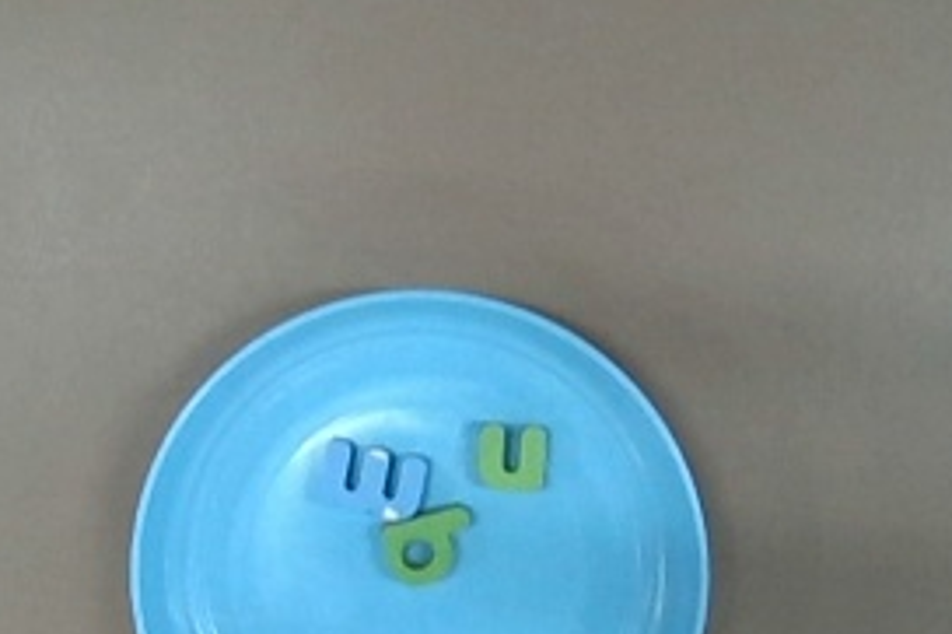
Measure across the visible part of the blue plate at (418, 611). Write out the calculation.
Real size ≈ 20.0 cm
Edges: (131, 572), (705, 572)
Size in pixels = 705 - 131 = 574 px
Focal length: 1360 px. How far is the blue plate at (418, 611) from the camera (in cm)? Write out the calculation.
Depth = focal length * real size / size in pixels = 1360 * 20.0 / 574 = 47.4 cm
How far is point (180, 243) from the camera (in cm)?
48.6
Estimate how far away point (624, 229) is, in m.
0.482
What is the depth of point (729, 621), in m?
0.494
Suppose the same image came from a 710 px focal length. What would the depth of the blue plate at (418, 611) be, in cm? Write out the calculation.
Depth = focal length * real size / size in pixels = 710 * 20.0 / 574 = 24.7 cm
